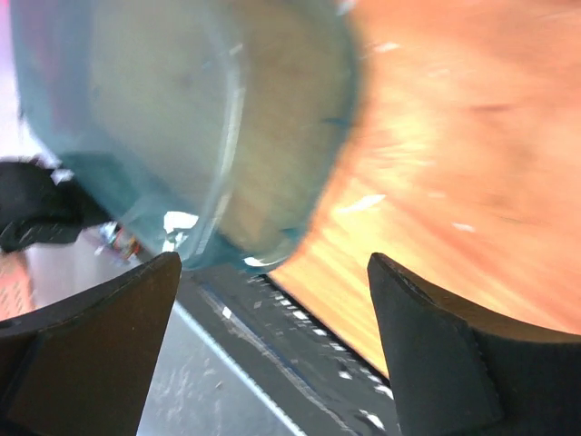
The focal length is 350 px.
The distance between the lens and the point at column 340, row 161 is 26 centimetres.
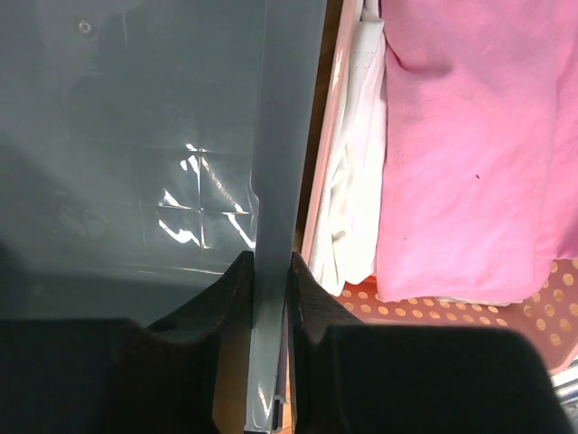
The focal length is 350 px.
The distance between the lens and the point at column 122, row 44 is 23 centimetres.
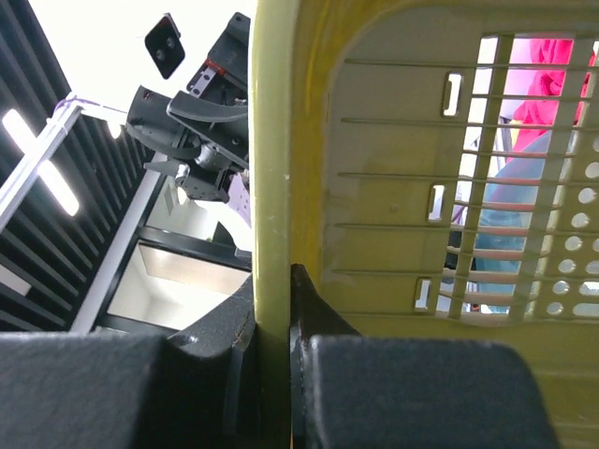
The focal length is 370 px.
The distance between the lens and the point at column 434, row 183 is 21 centimetres.
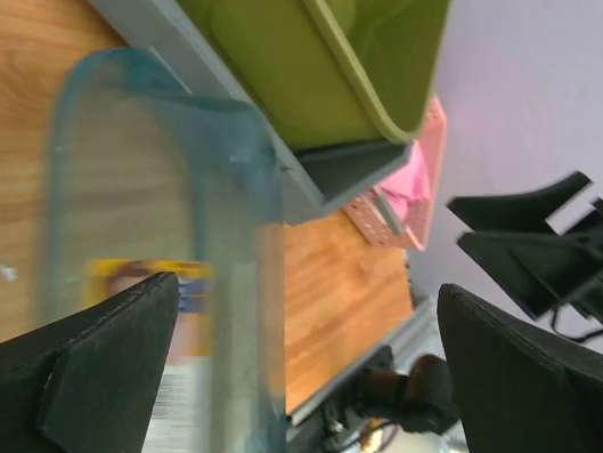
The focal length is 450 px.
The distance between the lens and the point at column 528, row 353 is 9 centimetres.
